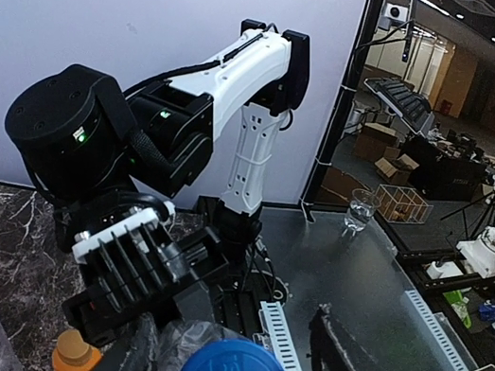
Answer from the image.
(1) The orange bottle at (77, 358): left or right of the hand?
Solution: left
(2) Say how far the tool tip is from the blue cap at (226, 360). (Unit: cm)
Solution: approximately 2.3 centimetres
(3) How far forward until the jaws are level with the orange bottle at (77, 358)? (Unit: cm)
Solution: approximately 10.0 centimetres
